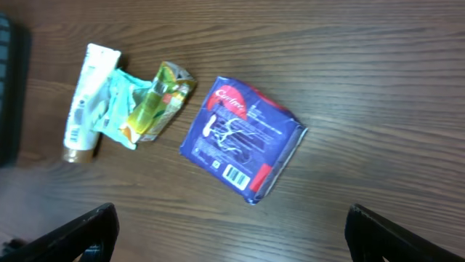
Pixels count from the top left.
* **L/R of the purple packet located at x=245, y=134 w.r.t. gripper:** right
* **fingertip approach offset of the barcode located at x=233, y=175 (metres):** 0.17
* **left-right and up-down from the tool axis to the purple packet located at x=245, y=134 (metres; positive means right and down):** 0.02, 0.05
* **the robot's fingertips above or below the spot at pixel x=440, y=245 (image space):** above
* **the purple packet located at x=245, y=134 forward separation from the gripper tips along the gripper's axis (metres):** 0.19
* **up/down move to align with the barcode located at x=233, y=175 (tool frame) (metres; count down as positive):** 0.10
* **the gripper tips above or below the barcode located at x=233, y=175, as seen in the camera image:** below
